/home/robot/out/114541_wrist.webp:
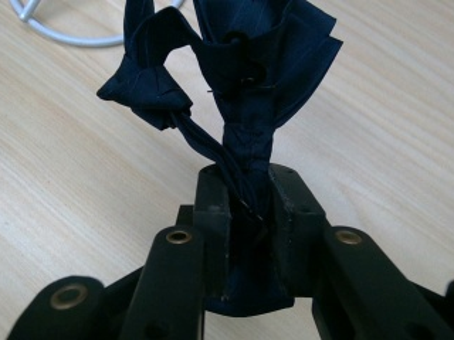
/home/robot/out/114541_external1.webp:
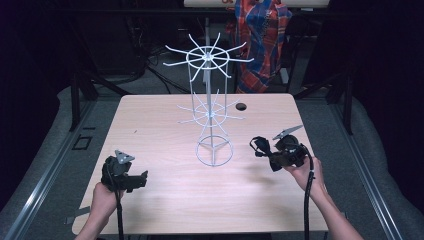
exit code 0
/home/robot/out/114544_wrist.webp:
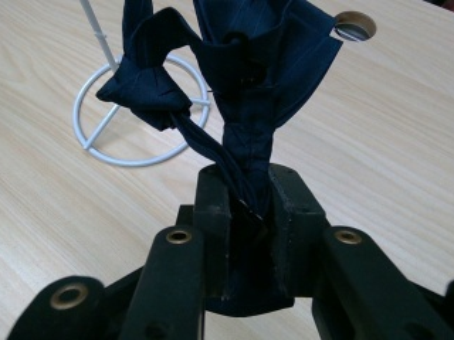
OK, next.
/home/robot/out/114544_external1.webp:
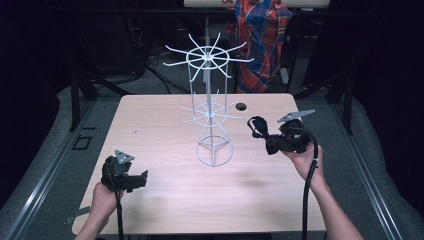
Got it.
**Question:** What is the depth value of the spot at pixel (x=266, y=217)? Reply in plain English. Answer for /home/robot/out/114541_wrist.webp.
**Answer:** Close to 9.6 centimetres.

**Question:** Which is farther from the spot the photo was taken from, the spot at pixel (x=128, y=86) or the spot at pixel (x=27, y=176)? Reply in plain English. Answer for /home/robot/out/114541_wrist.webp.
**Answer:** Farther: the spot at pixel (x=27, y=176)

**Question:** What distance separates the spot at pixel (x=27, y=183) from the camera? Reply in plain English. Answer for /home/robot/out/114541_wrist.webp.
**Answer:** 18.7 centimetres, roughly.

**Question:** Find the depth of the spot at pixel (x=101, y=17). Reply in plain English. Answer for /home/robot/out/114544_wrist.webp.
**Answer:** I'd estimate 36.4 centimetres.

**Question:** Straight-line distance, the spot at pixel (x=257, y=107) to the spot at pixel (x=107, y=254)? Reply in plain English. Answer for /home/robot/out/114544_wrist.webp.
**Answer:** Close to 21.1 centimetres.

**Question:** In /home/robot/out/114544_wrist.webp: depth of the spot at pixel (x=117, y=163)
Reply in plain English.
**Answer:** Maybe 27.8 centimetres.

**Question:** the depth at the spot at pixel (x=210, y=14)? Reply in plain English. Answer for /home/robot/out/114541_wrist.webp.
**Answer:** The spot at pixel (x=210, y=14) sits about 8.5 centimetres away.

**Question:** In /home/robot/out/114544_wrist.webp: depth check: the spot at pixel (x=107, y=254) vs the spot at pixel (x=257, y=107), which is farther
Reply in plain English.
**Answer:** the spot at pixel (x=107, y=254)

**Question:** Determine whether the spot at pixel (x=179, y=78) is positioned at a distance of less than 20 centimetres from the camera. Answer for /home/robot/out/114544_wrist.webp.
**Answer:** no

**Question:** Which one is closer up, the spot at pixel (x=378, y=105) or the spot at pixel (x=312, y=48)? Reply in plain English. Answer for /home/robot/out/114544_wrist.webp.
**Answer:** I'd say the spot at pixel (x=312, y=48).

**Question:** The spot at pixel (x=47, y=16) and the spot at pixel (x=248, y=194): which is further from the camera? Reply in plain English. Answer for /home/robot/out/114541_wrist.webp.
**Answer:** The spot at pixel (x=47, y=16) is the more distant one.

